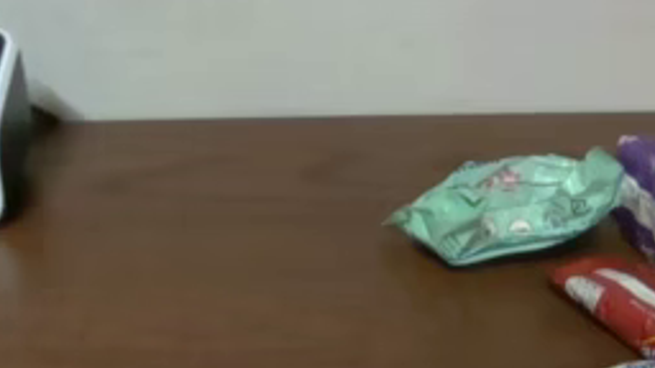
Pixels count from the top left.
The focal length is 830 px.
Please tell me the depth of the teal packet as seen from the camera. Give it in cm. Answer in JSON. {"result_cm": 42.2}
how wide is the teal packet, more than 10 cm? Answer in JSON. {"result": false}
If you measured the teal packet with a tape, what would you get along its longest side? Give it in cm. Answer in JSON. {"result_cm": 10.8}
